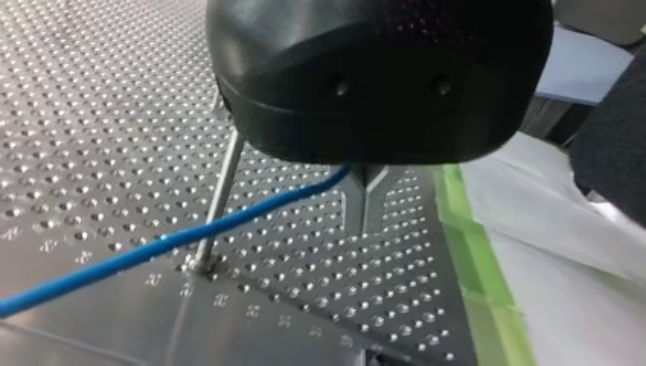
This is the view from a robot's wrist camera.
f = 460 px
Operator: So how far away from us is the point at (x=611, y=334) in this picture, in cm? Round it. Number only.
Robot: 41
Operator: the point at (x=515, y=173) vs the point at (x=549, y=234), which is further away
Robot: point at (x=515, y=173)
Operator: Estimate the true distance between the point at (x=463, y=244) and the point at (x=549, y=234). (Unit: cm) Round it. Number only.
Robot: 17
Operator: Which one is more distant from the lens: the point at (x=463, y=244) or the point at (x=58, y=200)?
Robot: point at (x=463, y=244)
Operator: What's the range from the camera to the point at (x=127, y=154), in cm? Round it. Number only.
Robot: 35
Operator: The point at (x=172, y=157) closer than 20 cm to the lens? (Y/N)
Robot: N
